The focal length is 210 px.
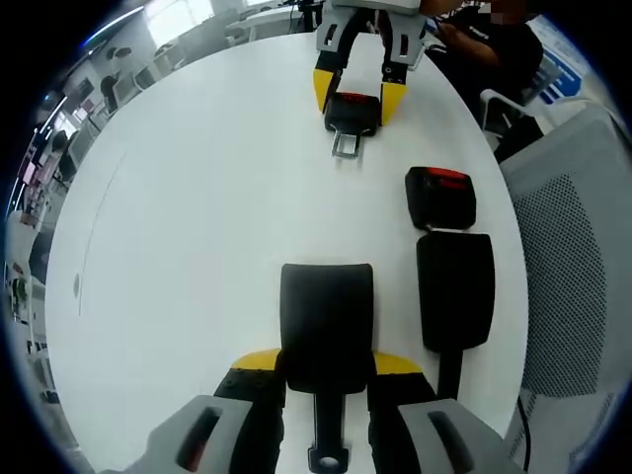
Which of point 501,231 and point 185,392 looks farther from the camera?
point 501,231

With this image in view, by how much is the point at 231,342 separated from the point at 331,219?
0.367 ft

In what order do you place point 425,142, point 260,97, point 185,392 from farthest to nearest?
point 260,97 > point 425,142 > point 185,392

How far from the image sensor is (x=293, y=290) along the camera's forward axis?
10.0cm

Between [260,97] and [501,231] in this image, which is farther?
[260,97]

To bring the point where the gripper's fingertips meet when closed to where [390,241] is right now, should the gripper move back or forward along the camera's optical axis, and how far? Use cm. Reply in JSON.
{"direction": "forward", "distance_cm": 2.6}

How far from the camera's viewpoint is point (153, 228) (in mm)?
153

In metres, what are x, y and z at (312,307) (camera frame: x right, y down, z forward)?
(-0.005, 0.027, 0.097)

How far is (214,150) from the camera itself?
0.174 metres

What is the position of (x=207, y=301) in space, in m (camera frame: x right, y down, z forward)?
(-0.084, 0.036, 0.134)

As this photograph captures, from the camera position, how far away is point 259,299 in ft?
0.438

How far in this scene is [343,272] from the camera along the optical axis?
100 mm

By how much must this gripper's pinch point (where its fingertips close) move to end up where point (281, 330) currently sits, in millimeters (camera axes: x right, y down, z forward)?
(-24, -19, -17)

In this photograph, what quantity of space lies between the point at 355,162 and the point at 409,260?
0.090m

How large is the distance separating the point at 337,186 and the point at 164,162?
0.205 meters

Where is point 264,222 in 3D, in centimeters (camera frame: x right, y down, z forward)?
(-4.3, -2.1, 14.9)

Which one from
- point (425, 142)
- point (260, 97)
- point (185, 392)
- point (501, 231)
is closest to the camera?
point (185, 392)

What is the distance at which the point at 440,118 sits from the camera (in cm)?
18.1

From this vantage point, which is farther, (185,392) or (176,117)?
(176,117)

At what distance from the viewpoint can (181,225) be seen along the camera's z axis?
15.2 cm

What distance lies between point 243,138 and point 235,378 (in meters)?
0.200

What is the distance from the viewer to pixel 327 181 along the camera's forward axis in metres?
0.157

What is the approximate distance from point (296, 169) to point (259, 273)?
88 millimetres

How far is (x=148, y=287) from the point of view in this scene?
13.7cm

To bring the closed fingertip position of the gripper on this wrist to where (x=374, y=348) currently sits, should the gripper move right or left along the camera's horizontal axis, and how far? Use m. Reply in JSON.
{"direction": "right", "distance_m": 0.030}

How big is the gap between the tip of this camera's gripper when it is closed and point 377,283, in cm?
5.3

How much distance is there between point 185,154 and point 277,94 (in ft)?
0.426
